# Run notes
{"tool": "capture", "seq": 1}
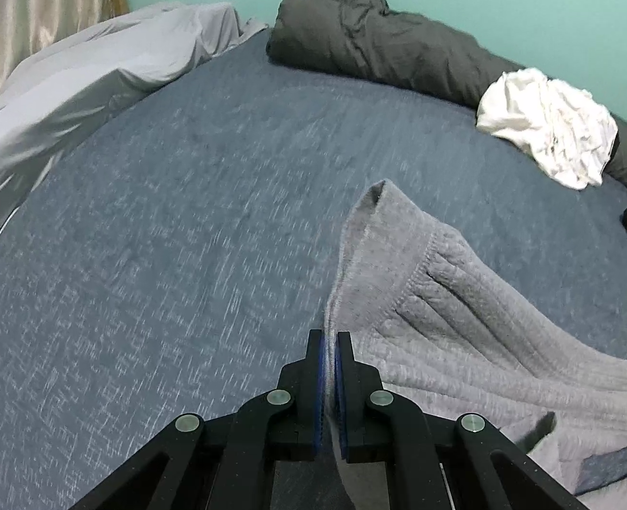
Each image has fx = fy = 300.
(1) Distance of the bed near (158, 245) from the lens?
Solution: 286 millimetres
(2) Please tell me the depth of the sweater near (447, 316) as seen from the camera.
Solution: 186 millimetres
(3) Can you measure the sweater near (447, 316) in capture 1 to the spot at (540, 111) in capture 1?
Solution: 688 millimetres
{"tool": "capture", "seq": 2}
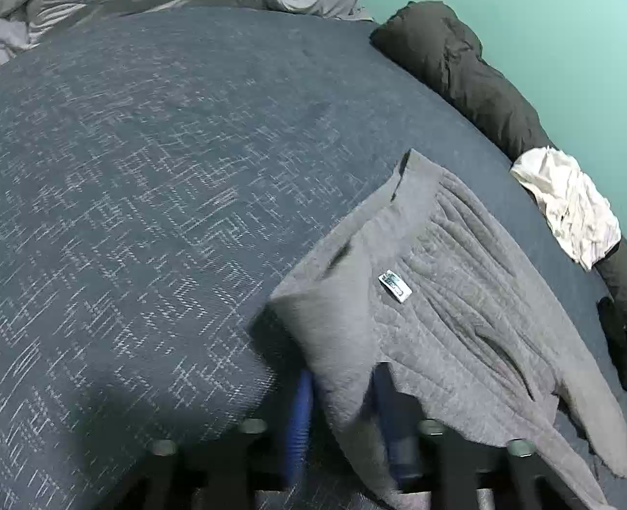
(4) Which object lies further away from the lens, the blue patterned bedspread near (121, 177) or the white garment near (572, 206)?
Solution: The white garment
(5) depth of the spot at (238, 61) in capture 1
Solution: 668 millimetres
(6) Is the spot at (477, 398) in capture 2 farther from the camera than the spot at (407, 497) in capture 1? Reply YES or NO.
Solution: YES
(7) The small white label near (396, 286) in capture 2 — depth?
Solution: 199 millimetres
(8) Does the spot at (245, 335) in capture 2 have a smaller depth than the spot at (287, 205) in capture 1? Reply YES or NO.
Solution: YES
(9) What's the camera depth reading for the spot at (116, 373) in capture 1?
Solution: 196 millimetres
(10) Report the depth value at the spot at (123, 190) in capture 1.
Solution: 332 millimetres
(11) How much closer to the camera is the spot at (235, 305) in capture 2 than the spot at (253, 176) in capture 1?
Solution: 219 millimetres
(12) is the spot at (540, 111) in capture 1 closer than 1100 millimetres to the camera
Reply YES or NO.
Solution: YES
